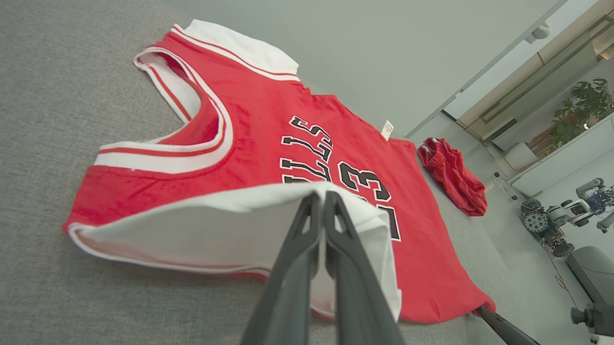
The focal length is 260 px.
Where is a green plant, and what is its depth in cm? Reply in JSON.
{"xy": [592, 101], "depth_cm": 337.2}
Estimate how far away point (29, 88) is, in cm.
14.9
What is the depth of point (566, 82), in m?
3.391
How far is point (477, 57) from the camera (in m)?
0.817
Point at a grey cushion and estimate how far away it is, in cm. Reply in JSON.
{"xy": [83, 321], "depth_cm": 11.8}
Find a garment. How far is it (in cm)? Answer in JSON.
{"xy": [441, 158], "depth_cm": 47.7}
